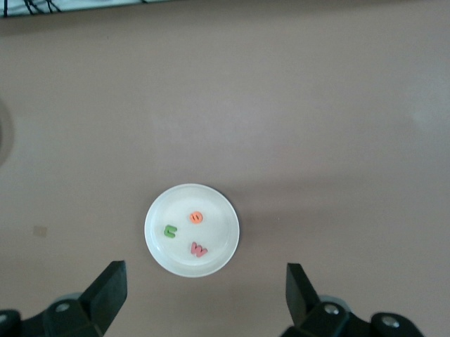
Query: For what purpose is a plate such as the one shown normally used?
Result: Serving or holding food
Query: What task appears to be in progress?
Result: The gripper appears to be used for placing small coloured letter-shaped pieces on a plate or picking them up from it.
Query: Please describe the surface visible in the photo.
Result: It is a plain, smooth, beige surface.
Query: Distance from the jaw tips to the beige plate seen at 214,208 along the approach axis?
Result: Roughly 407mm ahead of the tips.
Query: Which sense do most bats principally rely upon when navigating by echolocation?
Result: Bats that echolocate rely principally upon their sense of hearing.
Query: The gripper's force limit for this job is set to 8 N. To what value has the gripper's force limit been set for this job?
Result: The gripper's force limit has been set to 8 N.
